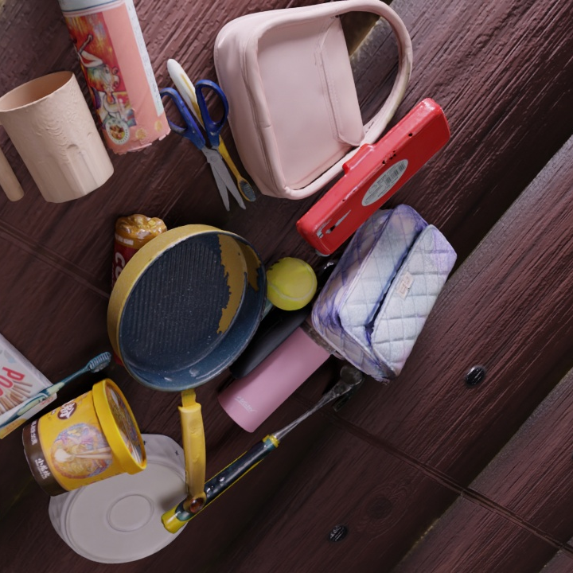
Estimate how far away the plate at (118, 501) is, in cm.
97.7
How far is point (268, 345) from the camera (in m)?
0.91
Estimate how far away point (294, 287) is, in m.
0.86
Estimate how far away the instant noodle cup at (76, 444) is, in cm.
87.4
